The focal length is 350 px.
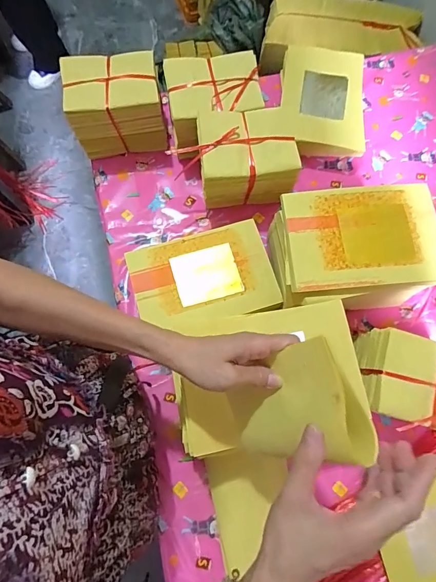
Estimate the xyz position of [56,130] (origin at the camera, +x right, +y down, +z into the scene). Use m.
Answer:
(-0.736, -0.731, 1.610)

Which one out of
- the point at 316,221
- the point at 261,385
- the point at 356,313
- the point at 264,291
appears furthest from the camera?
the point at 356,313

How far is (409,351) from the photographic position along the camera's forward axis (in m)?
0.50

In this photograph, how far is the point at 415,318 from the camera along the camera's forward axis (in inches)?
25.81

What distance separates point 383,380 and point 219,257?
0.31 m

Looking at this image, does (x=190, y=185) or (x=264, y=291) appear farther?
(x=190, y=185)

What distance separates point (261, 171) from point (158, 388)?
0.41 m

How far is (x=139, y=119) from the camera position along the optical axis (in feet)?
2.08

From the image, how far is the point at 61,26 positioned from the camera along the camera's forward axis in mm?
1742

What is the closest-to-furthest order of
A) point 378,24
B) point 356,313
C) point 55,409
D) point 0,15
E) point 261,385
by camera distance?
point 55,409
point 261,385
point 356,313
point 378,24
point 0,15

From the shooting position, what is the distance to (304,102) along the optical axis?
0.70m

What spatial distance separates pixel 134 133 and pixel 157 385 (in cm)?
46.4

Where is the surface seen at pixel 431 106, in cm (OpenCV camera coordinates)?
(46.7, -40.4, 77.4)

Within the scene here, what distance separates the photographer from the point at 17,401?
0.777 ft

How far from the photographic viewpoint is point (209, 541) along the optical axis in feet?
1.79

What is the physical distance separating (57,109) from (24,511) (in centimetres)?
177.9

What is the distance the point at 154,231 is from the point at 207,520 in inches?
19.92

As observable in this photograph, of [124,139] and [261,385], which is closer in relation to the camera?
[261,385]

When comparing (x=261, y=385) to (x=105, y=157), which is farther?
(x=105, y=157)

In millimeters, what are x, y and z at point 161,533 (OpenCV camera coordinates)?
(-87, 374, 545)

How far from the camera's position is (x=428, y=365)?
1.637 feet

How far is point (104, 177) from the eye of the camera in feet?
2.31

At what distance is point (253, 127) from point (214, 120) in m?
0.07
